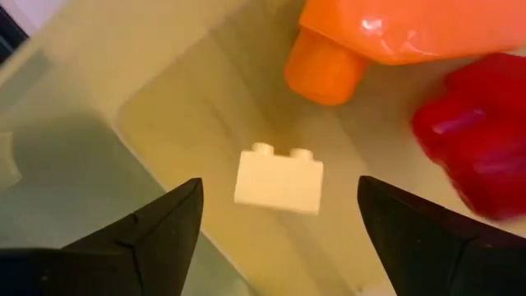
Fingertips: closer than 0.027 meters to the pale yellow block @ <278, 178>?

Yes.

